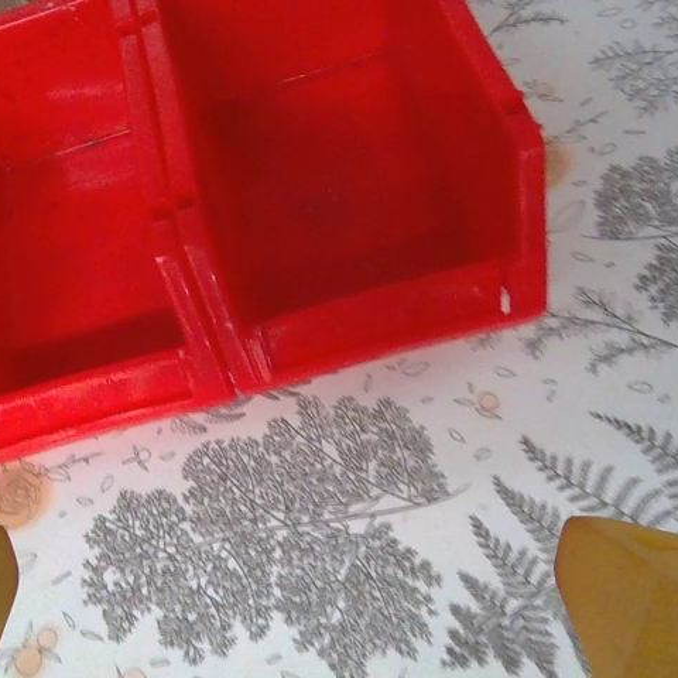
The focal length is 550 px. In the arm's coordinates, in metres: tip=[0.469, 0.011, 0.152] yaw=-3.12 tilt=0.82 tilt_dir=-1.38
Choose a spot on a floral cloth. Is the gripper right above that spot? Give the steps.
Floral cloth: pixel (355, 523)
Where the gripper would land: (343, 549)
Offset right in the picture: about 0.005 m
Offset up in the picture: about 0.010 m
Picture right, in the arm's axes = (cos(yaw), sin(yaw)) = (cos(-3.12), sin(-3.12)) = (-1.000, -0.022)
Picture up, in the arm's axes = (-sin(yaw), cos(yaw)) = (0.022, -1.000)
Move = offset right * picture right + offset up * picture up = 0.005 * (-1.000, -0.022) + 0.010 * (0.022, -1.000) = (-0.005, -0.010) m
Target = tip + move = (0.469, 0.011) + (-0.005, -0.010) = (0.464, 0.001) m
Length of the move = sqrt((-0.005)^2 + (-0.010)^2) = 0.011 m
Lined up (within 0.02 m)? 0.011 < 0.02, so yes
